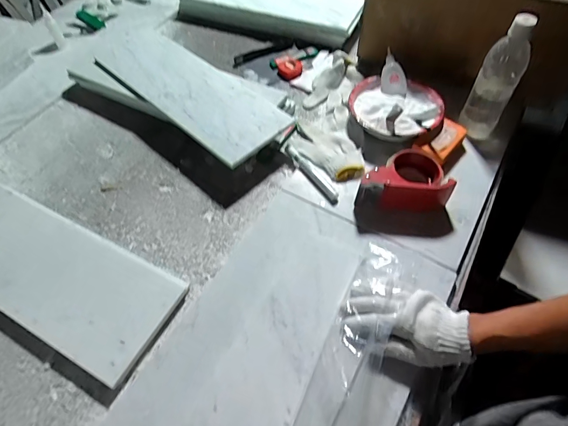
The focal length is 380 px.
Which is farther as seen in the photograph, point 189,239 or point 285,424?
point 189,239

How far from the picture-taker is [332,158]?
68.2 cm

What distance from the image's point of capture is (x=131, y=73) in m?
0.79

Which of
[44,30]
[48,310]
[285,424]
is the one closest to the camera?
[285,424]

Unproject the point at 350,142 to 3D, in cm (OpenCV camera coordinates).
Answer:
(12.0, -12.8, 69.2)

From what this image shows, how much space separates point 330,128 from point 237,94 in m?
0.19

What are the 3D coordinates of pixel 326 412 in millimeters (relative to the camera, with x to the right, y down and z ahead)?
(51, 237, 453)

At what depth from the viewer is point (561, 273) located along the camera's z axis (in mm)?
680

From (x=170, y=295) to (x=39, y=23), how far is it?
0.79 m

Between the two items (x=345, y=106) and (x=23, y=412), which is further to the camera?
(x=345, y=106)

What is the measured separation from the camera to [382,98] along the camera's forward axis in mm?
720

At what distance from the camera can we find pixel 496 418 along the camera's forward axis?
499 millimetres

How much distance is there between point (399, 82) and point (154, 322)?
1.958 ft

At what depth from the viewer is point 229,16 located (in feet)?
3.26

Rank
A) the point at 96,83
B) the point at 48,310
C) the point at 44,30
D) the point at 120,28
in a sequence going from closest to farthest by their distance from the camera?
the point at 48,310, the point at 96,83, the point at 44,30, the point at 120,28

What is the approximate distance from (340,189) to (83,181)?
0.47m

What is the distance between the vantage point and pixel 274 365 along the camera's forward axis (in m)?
0.48

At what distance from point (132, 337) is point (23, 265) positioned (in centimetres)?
22.1

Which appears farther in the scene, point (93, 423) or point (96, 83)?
point (96, 83)

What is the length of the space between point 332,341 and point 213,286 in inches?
7.81

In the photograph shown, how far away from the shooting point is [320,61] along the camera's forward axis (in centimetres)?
87.8

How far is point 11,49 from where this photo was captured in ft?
2.85

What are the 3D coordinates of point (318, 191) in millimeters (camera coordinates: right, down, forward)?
(59, -37, 649)
